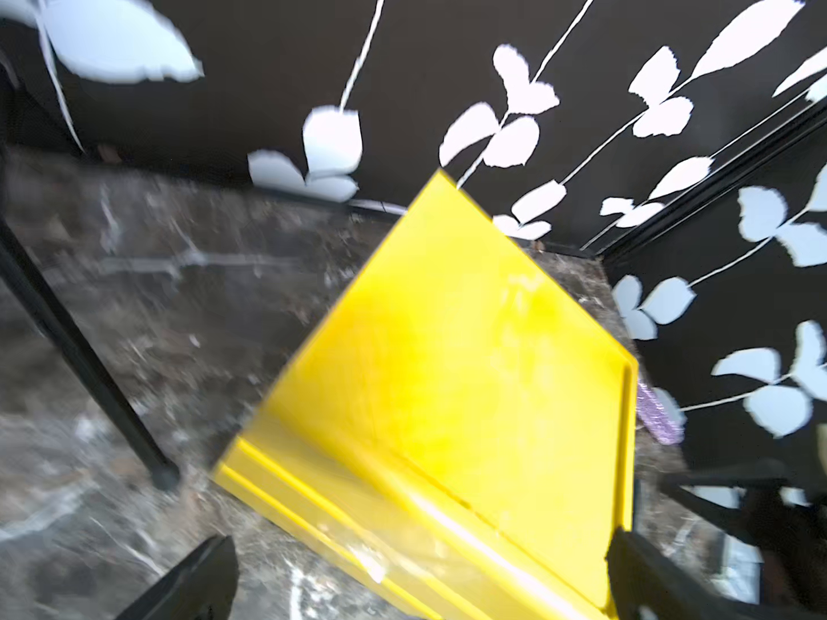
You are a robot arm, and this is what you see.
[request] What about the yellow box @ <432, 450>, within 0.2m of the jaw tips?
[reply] yes
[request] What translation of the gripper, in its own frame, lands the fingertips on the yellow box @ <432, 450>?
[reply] right by 0.007m, down by 0.037m, forward by 0.073m
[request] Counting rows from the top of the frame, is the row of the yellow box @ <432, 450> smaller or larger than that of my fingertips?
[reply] smaller
